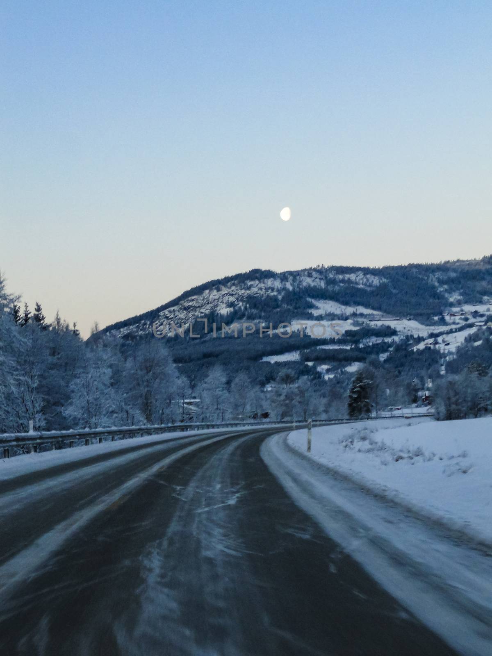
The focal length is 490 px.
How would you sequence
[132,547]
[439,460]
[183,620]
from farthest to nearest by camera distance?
1. [439,460]
2. [132,547]
3. [183,620]

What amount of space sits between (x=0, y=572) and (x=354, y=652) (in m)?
3.18

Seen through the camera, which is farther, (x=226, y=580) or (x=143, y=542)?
(x=143, y=542)

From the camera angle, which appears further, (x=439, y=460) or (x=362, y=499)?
(x=439, y=460)

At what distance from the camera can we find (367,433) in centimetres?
3038

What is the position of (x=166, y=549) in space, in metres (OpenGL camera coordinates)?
(-0.83, -2.33, -5.14)

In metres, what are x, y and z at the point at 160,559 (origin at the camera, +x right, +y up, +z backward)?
(-0.84, -2.27, -4.78)

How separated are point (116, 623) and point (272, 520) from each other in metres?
3.69

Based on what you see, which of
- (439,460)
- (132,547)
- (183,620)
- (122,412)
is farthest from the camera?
(122,412)

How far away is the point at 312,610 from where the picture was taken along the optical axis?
347cm

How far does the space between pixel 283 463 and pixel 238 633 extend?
12.7 m

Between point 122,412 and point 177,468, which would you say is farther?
point 122,412

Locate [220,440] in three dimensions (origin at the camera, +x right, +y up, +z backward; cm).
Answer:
(-148, -648, -2812)

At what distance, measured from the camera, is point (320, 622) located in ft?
10.7

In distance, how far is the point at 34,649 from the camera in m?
2.90

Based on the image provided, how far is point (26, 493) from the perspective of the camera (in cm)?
898

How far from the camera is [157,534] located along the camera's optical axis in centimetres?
581

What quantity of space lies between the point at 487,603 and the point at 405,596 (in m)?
0.58

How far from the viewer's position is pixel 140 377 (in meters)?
54.0

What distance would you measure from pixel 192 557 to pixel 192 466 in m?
8.94

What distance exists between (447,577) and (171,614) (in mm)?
2419

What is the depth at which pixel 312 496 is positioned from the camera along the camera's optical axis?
348 inches

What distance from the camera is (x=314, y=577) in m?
4.25
